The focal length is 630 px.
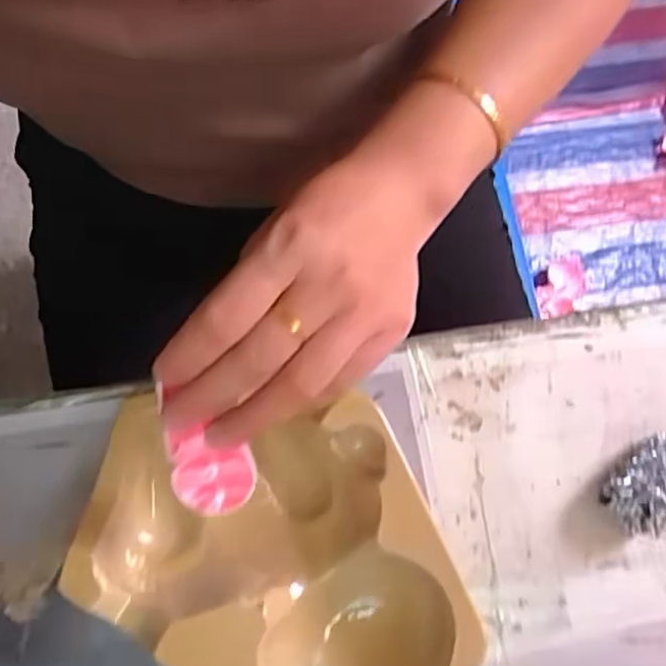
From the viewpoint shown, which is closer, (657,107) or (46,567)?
(46,567)

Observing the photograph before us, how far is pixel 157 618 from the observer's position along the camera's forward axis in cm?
27.1

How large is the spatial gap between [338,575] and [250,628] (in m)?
0.047

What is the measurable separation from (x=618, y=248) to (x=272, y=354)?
105.8 centimetres

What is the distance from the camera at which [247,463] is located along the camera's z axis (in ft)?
0.856

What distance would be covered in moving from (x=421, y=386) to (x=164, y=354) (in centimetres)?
16.3

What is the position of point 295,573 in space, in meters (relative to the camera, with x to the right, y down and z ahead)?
(-0.018, 0.113, 0.291)

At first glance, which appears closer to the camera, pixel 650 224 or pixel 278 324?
pixel 278 324

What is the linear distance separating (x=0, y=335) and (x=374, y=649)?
951 millimetres

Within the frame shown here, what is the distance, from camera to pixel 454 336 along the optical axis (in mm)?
363

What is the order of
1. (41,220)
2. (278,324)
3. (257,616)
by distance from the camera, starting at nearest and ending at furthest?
1. (278,324)
2. (257,616)
3. (41,220)

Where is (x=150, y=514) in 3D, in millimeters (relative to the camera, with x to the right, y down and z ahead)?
(-90, 89, 300)

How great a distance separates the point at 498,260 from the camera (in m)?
0.524

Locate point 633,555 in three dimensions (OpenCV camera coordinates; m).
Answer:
(0.157, 0.117, 0.338)

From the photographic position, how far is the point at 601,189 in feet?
3.852

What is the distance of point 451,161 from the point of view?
0.295 metres

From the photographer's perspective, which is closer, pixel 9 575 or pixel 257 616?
pixel 257 616

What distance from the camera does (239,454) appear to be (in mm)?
261

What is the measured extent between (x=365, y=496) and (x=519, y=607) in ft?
0.365

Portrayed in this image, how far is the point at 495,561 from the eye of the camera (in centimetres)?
33.2

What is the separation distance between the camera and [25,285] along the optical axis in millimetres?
1051

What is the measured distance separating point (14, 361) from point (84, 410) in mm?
784

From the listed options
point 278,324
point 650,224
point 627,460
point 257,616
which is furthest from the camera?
point 650,224
